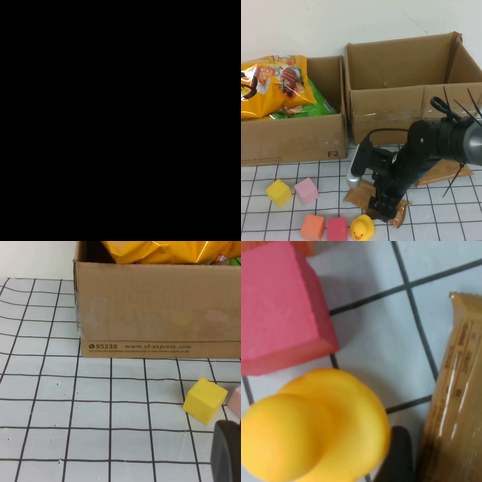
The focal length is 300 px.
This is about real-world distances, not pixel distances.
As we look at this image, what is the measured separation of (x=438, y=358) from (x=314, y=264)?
69mm

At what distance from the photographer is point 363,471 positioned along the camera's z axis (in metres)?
0.109

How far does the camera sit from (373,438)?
0.108 m

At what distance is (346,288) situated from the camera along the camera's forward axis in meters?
0.138

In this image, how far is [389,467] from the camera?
0.084 m

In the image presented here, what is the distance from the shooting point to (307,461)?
9.5cm

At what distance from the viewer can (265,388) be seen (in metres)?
0.139

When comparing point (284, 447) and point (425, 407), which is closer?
point (284, 447)

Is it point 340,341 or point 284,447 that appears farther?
point 340,341

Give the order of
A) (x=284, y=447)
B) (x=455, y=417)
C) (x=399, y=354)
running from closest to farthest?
(x=284, y=447)
(x=455, y=417)
(x=399, y=354)

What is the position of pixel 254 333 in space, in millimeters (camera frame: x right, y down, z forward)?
(-34, -9, 98)

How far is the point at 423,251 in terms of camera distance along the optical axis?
13.7 centimetres

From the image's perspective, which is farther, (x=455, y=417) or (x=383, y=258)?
(x=383, y=258)

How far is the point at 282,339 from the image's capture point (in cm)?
9.8

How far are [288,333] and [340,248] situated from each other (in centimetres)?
6.1

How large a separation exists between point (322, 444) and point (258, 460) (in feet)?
0.065

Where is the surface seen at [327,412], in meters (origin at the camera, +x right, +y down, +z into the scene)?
(-0.012, 0.017, 0.104)

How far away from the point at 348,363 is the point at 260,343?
4.6cm

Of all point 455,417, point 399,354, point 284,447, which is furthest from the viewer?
point 399,354

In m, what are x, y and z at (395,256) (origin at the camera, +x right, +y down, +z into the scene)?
(0.015, -0.047, 0.137)

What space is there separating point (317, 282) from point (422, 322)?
0.048 m

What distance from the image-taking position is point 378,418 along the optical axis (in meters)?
0.110
